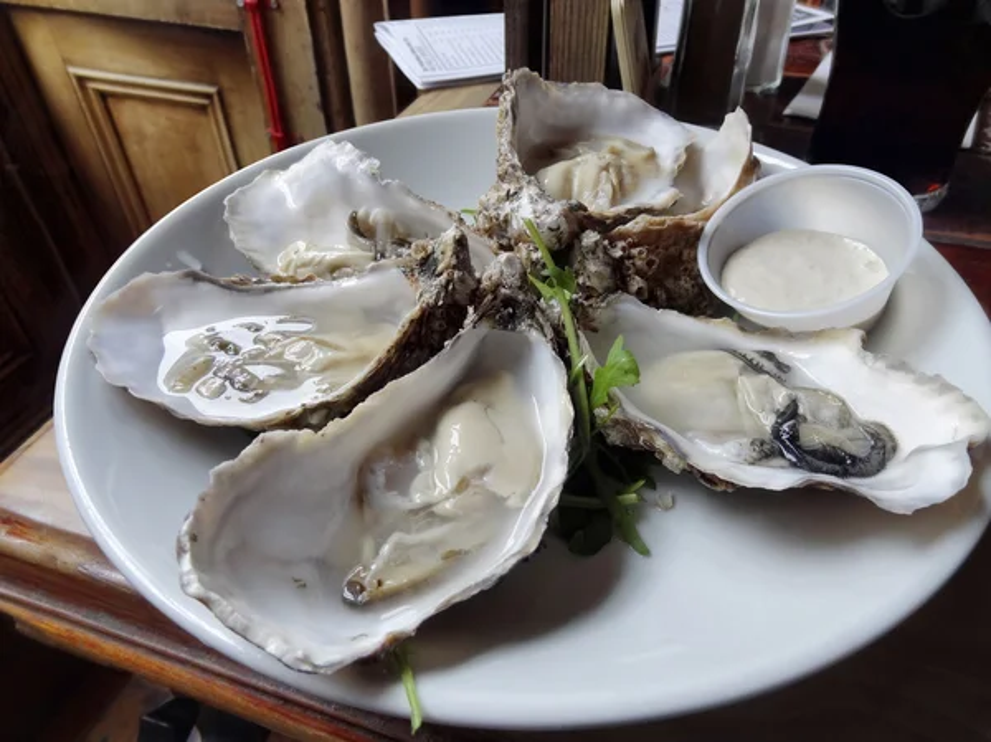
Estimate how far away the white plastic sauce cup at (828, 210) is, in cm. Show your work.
Edge pixels: (698, 243), (921, 242)
Physical size ≈ 7.7 cm
Size in pixels = sqrt((921 - 698)^2 + (243 - 242)^2) = 223 px
Focal length ≈ 680 px
Distance = focal length * physical size / size in pixels = 680 * 7.7 / 223 = 23.5 cm
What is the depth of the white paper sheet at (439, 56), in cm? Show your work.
Edge pixels: (375, 38), (504, 28)
Physical size ≈ 8.5 cm
Size in pixels = sqrt((504 - 375)^2 + (38 - 28)^2) = 129 px
Distance = focal length * physical size / size in pixels = 680 * 8.5 / 129 = 44.8 cm
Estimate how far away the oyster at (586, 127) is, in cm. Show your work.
Edge pixels: (496, 158), (751, 158)
Physical size ≈ 10.0 cm
Size in pixels = 751 - 496 = 255 px
Distance = focal length * physical size / size in pixels = 680 * 10.0 / 255 = 26.7 cm
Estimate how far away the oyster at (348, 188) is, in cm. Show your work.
Edge pixels: (232, 243), (485, 240)
Physical size ≈ 9.4 cm
Size in pixels = sqrt((485 - 232)^2 + (243 - 240)^2) = 253 px
Distance = focal length * physical size / size in pixels = 680 * 9.4 / 253 = 25.3 cm
